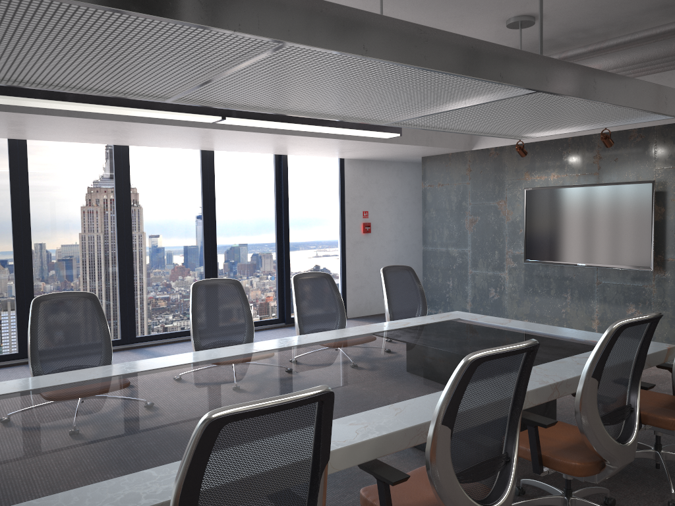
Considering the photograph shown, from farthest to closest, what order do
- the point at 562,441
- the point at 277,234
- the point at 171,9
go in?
1. the point at 277,234
2. the point at 562,441
3. the point at 171,9

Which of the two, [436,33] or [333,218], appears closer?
[436,33]

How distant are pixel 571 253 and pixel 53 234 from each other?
6.14m

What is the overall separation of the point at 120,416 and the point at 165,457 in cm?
57

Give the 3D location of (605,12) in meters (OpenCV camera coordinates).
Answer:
(2.31, -2.08, 5.04)

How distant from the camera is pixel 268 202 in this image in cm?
859

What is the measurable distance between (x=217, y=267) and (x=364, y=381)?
5385mm

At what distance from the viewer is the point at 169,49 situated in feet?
7.84

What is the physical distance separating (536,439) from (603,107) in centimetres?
229

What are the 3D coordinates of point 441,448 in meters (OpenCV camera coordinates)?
(0.36, 0.69, 2.05)

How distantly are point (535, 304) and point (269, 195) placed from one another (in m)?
4.00

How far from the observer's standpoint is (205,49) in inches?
94.4

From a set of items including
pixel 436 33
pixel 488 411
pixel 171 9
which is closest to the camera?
pixel 171 9

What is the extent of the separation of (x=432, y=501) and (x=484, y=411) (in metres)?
0.46

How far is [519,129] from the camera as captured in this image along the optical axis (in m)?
4.79

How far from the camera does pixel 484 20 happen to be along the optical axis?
521 centimetres

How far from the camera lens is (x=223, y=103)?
3511 mm

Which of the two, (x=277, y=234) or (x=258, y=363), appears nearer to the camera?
(x=258, y=363)

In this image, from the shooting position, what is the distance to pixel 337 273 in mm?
9306

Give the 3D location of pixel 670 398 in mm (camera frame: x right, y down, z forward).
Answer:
(2058, 903, 3617)

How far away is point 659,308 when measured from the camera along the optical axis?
6277 mm

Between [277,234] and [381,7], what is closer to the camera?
[381,7]

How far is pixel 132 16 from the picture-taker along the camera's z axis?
200 centimetres
